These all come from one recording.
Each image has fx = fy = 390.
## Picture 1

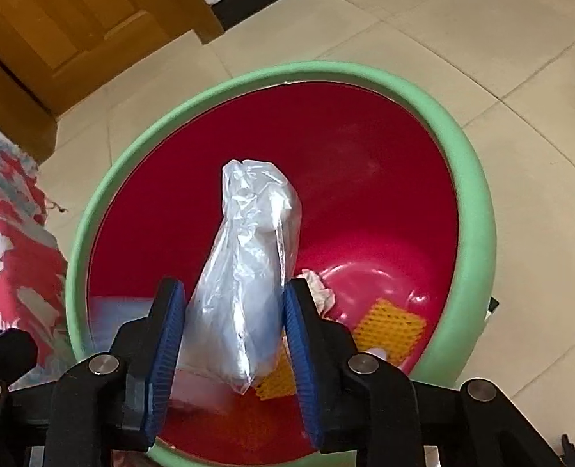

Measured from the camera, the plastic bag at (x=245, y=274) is 0.116 m away.
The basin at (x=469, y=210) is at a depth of 0.139 m.
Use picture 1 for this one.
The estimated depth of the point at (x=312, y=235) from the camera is 0.395 m.
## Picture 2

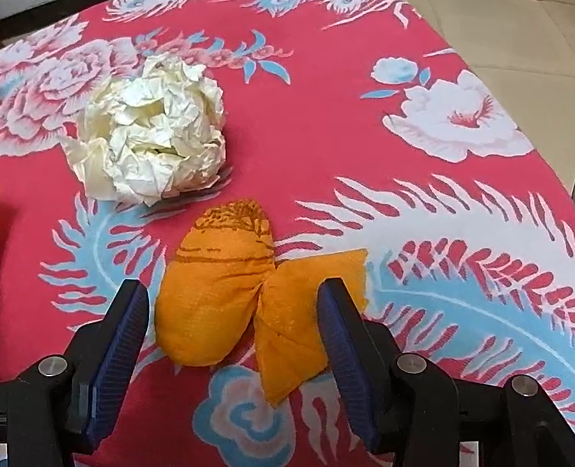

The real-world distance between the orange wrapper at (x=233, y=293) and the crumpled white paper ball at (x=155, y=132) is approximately 0.063 m.
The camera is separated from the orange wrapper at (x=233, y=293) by 0.119 m.
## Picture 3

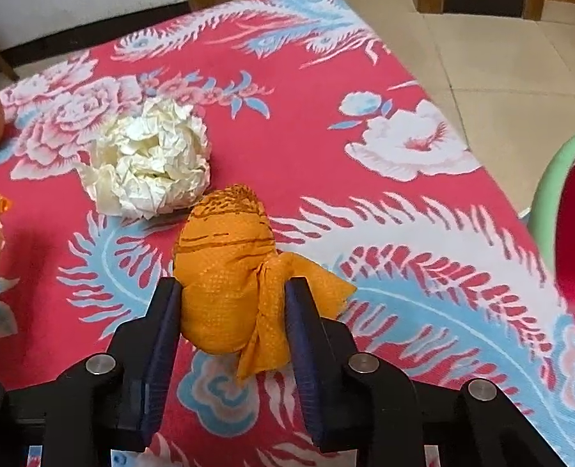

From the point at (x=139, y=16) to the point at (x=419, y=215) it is 1.636 m.
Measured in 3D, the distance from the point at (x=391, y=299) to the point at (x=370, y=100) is 0.125 m.
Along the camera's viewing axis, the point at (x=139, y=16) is 1.379 m out.
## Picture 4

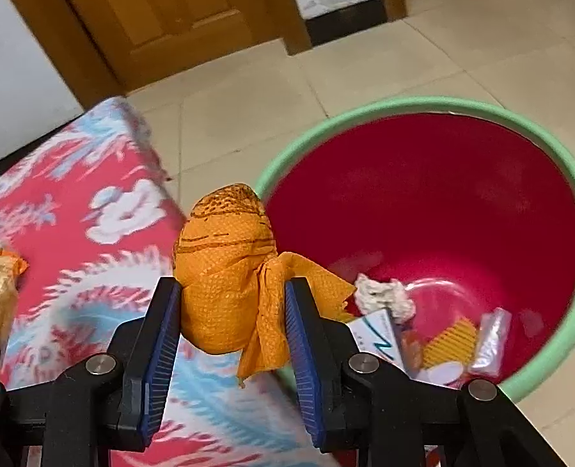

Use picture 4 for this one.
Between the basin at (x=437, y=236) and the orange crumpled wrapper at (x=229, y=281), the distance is 0.339 m.
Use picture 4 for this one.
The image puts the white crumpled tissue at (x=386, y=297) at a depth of 0.440 m.
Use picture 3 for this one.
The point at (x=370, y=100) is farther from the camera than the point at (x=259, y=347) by 0.101 m.
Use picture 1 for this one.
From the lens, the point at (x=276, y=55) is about 1.176 m away.
